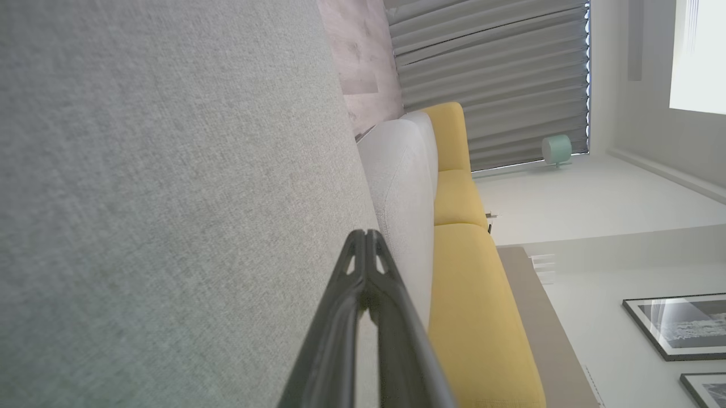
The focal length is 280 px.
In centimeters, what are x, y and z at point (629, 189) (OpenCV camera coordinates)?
(221.4, -22.7, 221.5)

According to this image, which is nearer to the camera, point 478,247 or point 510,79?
point 478,247

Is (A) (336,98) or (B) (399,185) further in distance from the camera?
(B) (399,185)

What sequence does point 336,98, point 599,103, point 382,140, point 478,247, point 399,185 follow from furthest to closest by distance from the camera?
point 599,103, point 478,247, point 382,140, point 399,185, point 336,98

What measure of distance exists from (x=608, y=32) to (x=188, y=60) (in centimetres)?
406.3

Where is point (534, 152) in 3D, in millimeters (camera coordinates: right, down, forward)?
(2098, -796, 3362)

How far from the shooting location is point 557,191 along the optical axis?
250.4 centimetres

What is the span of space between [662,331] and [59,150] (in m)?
2.143

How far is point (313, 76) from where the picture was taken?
10.35 inches

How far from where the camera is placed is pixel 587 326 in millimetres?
1495

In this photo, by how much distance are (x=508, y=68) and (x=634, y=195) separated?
184.3 centimetres

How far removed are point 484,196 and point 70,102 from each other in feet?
9.770

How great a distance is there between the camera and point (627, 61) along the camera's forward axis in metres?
2.658

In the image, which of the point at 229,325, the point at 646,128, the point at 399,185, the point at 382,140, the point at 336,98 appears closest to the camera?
the point at 229,325

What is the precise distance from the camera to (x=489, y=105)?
3.253 m

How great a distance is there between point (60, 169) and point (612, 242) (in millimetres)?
2384

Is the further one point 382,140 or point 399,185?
point 382,140

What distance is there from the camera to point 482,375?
0.802 m

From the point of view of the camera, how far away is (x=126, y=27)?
104mm

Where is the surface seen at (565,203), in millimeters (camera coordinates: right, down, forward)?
(1667, -113, 2250)

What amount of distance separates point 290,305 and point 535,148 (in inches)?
154.56

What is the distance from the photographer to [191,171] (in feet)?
0.405

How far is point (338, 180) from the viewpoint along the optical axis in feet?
0.895
